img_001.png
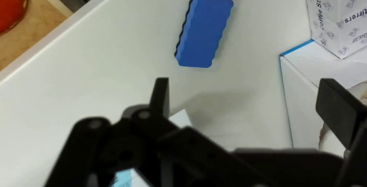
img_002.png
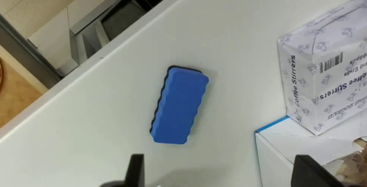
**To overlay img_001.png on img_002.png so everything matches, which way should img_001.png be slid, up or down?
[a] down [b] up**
[a]

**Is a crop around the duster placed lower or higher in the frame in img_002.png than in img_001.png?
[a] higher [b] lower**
[b]

